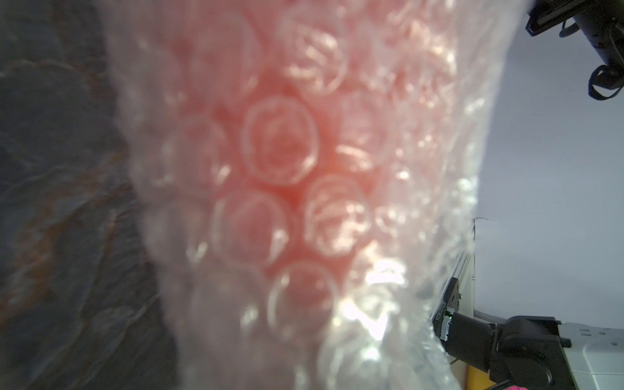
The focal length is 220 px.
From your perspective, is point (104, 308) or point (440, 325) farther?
point (440, 325)

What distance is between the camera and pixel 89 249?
0.217ft

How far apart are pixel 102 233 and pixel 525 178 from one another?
65.7 cm

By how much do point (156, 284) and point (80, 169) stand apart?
0.042 metres

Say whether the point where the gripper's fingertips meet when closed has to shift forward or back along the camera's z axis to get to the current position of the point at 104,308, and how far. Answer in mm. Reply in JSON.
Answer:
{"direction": "back", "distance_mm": 26}

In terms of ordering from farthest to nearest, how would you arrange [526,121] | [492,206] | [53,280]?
[492,206] > [526,121] > [53,280]

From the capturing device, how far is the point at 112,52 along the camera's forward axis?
0.068 meters

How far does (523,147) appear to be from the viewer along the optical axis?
443 mm

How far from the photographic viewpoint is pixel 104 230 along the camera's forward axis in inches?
2.69

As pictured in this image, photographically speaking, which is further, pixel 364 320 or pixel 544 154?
pixel 544 154

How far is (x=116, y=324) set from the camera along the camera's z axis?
0.235 ft

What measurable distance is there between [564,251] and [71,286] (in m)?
0.789

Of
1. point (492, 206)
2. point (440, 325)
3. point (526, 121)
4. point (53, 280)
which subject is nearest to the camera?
point (53, 280)

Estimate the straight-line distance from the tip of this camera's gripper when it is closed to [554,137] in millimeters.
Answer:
580

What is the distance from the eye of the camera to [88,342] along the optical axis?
0.067 metres

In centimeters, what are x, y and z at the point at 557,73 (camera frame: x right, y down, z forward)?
(42.3, -19.3, 37.8)

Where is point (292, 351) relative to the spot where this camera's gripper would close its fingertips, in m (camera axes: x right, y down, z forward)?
(-0.006, -0.006, -0.030)

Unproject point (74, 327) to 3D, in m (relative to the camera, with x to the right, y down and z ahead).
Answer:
(-0.071, 0.038, 0.065)

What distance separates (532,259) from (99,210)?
783 millimetres

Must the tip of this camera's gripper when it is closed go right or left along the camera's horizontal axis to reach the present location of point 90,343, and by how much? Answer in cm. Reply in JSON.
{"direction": "left", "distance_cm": 6.9}

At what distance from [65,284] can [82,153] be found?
0.036 meters

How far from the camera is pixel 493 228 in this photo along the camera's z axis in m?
0.543

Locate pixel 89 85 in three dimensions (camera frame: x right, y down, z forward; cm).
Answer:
(-6.6, -3.0, 6.5)

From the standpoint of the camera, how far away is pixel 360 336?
70 mm

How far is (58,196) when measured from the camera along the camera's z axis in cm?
6.1

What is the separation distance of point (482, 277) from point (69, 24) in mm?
826

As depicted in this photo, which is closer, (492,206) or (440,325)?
(440,325)
